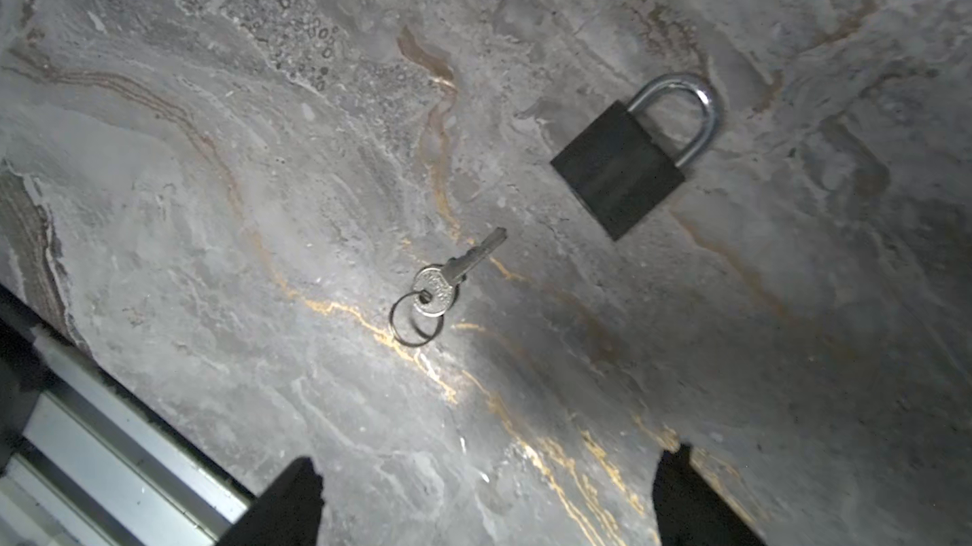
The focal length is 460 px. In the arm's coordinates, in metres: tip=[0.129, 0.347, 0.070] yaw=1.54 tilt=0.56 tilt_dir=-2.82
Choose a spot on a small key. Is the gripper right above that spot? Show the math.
Small key: at (440, 278)
Going straight down, the gripper lands at: (521, 390)
Error right in the picture ≈ -0.029 m
Error up in the picture ≈ 0.035 m
Picture right, in the arm's axes = (cos(yaw), sin(yaw)) = (cos(1.54), sin(1.54)) = (0.031, 1.000)
Picture up, in the arm's axes = (-sin(yaw), cos(yaw)) = (-1.000, 0.031)
Move = error right × picture right + error up × picture up = -0.029 × (0.031, 1.000) + 0.035 × (-1.000, 0.031) = (-0.036, -0.028) m
Goal = tip + move = (0.129, 0.347) + (-0.036, -0.028) = (0.093, 0.319) m
Distance to move = √((-0.036)² + (-0.028)²) = 0.046 m
Lined up (within 0.02 m)? 0.046 ≥ 0.02, so no
